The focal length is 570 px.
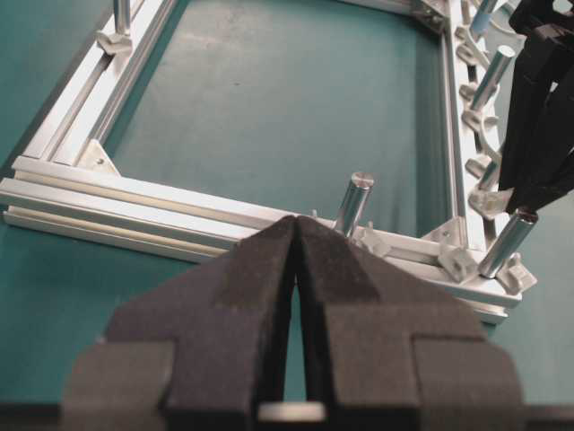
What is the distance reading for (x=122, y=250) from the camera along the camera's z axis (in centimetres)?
34.3

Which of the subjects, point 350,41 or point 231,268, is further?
point 350,41

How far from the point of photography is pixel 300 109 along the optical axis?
44.7 centimetres

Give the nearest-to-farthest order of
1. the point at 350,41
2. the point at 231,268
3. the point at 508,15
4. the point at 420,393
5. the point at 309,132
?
the point at 420,393
the point at 231,268
the point at 309,132
the point at 350,41
the point at 508,15

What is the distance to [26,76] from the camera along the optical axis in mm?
425

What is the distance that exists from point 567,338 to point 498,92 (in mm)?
237

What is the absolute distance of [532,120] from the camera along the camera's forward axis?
0.288 m

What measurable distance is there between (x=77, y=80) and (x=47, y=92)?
4.2 centimetres

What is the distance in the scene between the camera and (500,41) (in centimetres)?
55.3

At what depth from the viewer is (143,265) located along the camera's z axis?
0.338 metres

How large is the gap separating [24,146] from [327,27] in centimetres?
28.9

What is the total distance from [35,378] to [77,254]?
0.251 ft

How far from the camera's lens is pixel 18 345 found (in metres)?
0.297

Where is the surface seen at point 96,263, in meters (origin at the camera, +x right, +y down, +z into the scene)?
(-0.106, 0.030, 0.334)

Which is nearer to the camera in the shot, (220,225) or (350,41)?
(220,225)

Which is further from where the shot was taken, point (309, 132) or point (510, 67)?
point (510, 67)

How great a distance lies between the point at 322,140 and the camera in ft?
1.405

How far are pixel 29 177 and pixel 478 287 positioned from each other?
27.2 centimetres

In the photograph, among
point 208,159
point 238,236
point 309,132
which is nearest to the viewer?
point 238,236

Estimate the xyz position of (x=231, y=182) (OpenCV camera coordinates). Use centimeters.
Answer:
(-3.1, -2.0, 38.9)

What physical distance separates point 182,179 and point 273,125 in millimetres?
88

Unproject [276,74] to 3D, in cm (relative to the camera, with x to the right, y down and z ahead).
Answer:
(0.0, -11.4, 47.1)

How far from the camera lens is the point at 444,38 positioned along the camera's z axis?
0.519m
